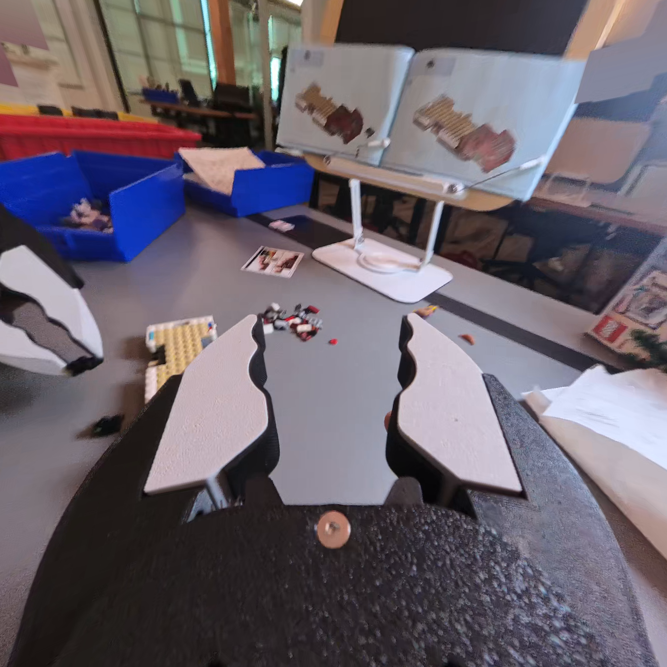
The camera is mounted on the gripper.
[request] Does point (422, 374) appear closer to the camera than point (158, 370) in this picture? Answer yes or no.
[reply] yes
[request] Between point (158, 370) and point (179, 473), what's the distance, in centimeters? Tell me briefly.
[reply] Best guess: 22.5cm.
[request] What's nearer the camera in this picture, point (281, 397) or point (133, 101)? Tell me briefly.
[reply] Point (281, 397) sits closer.
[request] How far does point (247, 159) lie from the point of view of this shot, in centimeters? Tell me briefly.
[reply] 76.0cm, roughly.
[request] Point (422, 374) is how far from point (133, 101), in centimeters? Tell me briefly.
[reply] It's about 703.5cm.
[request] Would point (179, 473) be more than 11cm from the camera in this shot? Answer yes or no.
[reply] no
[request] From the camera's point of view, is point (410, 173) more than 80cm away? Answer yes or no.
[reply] no
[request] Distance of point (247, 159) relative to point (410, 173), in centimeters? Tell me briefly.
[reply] 57.9cm
